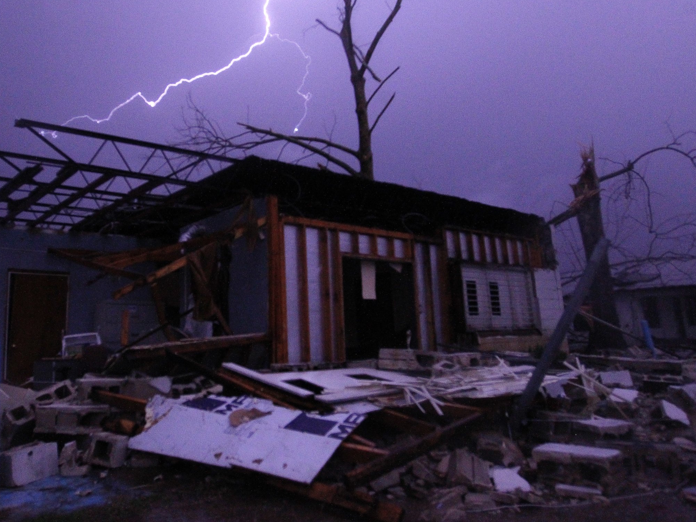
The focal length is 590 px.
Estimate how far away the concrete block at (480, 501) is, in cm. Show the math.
Edge pixels: (464, 502), (496, 503)
Real span ~ 25.8 cm
Span in pixels = sqrt((496 - 464)**2 + (503 - 502)**2) = 32 px
Distance = focal length * real span / span in pixels = 590 * 25.8 / 32 = 475.7 cm
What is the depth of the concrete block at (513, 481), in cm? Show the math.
Edge pixels: (489, 471), (531, 490)
Real span ~ 39.6 cm
Span in pixels = sqrt((531 - 489)**2 + (490 - 471)**2) = 46 px
Distance = focal length * real span / span in pixels = 590 * 39.6 / 46 = 507.9 cm
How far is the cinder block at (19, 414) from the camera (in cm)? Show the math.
Edge pixels: (6, 420), (33, 410)
Real span ~ 34.9 cm
Span in pixels = sqrt((33 - 6)**2 + (420 - 410)**2) = 29 px
Distance = focal length * real span / span in pixels = 590 * 34.9 / 29 = 710.0 cm
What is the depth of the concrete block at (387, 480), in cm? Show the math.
Edge pixels: (369, 484), (405, 468)
Real span ~ 34.5 cm
Span in pixels = sqrt((405 - 369)**2 + (484 - 468)**2) = 39 px
Distance = focal length * real span / span in pixels = 590 * 34.5 / 39 = 521.9 cm
